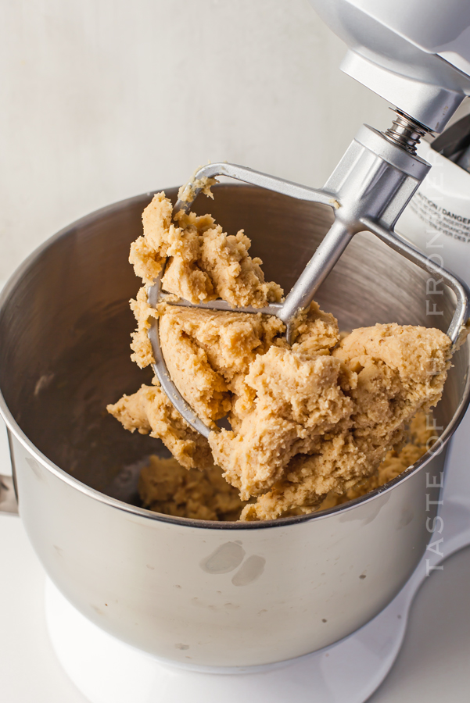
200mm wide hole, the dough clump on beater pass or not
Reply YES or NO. YES
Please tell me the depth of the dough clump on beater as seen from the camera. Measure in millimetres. Roughly 407mm.
